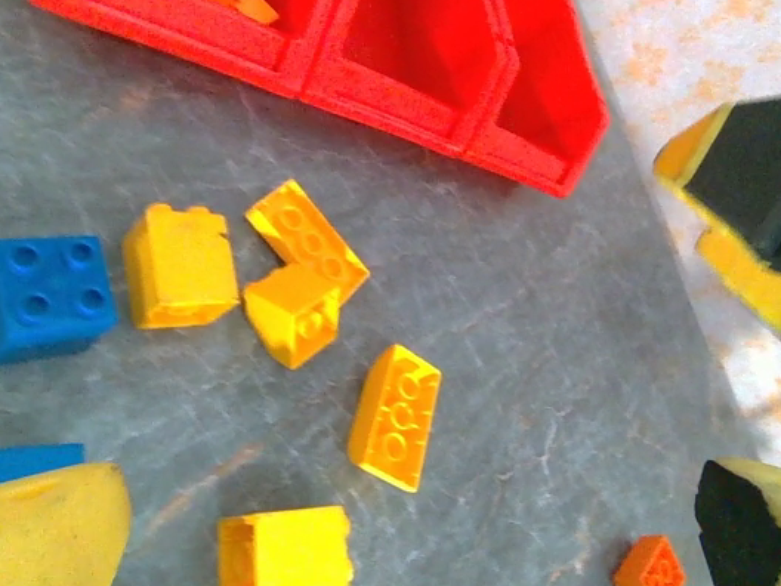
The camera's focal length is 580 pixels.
Q: From the yellow lego located at [284, 558], is the gripper toward the right or left edge of the image?
A: Right
Q: Answer farther or closer: relative to the camera, which way must the blue lego located at [42, 289] move to reach the yellow block located at [400, 391]?
A: Farther
Q: With the yellow lego located at [284, 558] as the fixed target, is the blue lego located at [42, 289] moved down or up in the image?
A: Down
Q: Should a helper move the blue lego located at [42, 289] left or right, as seen here, to put it in line with the gripper?
A: Right
Q: To be placed on the yellow block located at [400, 391], does the yellow lego located at [284, 558] have to go down or up in the frame?
A: Up
Q: State whether the blue lego located at [42, 289] lies to the right or left of the yellow block located at [400, 391] as seen in the image.
A: Left
